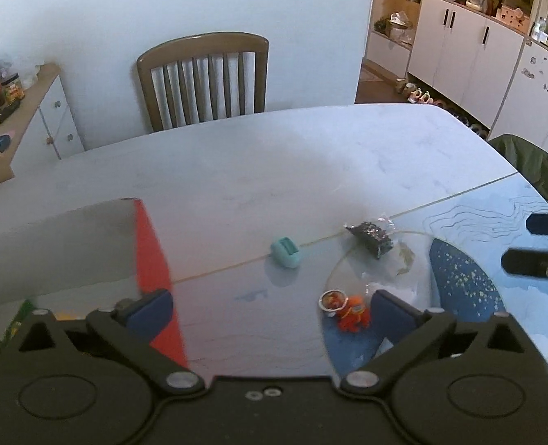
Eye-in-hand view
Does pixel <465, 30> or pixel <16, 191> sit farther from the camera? pixel <465, 30>
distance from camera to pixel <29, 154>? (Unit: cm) 52.9 cm
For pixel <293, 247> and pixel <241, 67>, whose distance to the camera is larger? pixel <241, 67>
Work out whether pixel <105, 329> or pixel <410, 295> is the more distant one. pixel <410, 295>
